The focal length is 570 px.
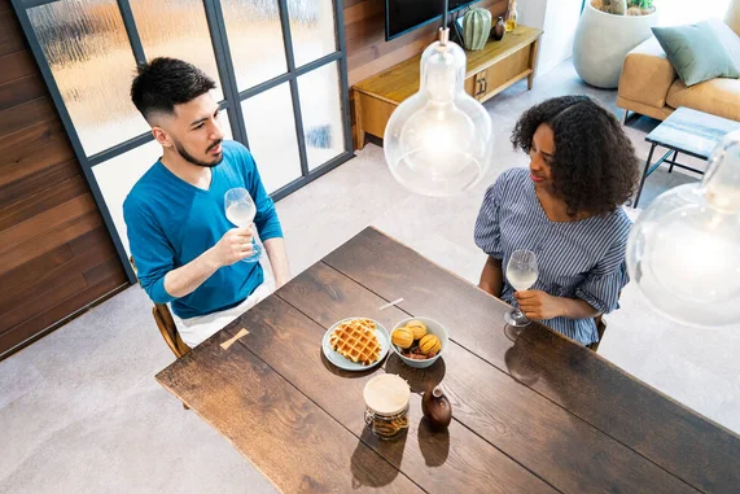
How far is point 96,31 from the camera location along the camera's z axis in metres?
2.33

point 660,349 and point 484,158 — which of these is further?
point 660,349

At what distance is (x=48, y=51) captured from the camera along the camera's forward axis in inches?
87.7

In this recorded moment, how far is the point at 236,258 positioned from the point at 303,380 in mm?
382

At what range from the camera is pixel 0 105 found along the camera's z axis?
215cm

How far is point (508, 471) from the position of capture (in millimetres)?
1315

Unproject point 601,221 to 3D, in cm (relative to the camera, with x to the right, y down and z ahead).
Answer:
(67, -7, 162)

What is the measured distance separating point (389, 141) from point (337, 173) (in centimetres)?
265

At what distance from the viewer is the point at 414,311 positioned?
5.54 feet

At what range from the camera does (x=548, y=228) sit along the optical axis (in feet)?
5.56

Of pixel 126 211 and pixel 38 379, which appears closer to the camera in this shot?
pixel 126 211

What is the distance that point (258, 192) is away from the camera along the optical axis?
2.07 meters

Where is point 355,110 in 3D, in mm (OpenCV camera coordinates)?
(-94, -902, 3744)

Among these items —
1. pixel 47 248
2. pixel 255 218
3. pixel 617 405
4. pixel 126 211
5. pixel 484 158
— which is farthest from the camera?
pixel 47 248

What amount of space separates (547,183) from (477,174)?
573 millimetres

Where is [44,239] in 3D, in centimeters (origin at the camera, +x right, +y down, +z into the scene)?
(-143, -3, 249)

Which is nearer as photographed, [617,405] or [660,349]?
[617,405]

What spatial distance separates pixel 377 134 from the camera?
3813 millimetres

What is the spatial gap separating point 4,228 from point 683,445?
2526 mm

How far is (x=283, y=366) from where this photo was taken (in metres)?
1.57

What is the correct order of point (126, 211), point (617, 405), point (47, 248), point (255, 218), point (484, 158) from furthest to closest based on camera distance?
point (47, 248), point (255, 218), point (126, 211), point (617, 405), point (484, 158)

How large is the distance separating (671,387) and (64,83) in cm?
279

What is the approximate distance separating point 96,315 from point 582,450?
2.32m
